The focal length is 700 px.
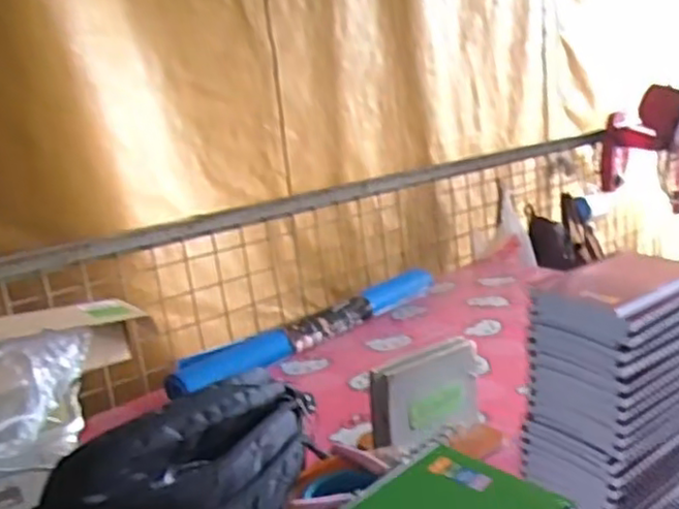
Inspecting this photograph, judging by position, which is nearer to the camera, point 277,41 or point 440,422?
point 440,422

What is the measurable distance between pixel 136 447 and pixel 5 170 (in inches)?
27.12

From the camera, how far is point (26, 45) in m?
1.093

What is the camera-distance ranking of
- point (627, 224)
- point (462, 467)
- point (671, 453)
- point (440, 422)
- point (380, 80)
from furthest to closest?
point (627, 224)
point (380, 80)
point (440, 422)
point (671, 453)
point (462, 467)

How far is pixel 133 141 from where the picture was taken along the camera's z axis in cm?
123.5

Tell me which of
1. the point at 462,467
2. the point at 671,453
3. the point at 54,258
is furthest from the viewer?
the point at 54,258

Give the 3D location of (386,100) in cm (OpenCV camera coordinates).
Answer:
(11.3, -37.2, 168.1)

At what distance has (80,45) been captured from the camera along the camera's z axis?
114.5cm

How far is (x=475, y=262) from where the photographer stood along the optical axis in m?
1.648

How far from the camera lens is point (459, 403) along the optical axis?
0.856 metres

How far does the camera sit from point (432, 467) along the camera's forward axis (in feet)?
1.102

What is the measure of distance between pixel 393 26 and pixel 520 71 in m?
0.526

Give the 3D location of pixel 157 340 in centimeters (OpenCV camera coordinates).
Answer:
(-29.2, 13.9, 116.1)

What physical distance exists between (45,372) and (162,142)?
0.610 m

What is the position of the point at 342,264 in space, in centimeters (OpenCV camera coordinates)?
(0.8, 2.2, 150.5)

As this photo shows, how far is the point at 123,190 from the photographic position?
1.210 meters

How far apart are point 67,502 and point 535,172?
1452 mm

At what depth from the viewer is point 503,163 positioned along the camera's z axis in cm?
170.3

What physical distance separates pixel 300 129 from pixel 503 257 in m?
0.568

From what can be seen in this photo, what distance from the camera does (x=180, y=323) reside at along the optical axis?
125.7cm

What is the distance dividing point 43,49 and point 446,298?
0.818m

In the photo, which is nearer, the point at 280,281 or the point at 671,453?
the point at 671,453

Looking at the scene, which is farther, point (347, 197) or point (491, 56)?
point (491, 56)
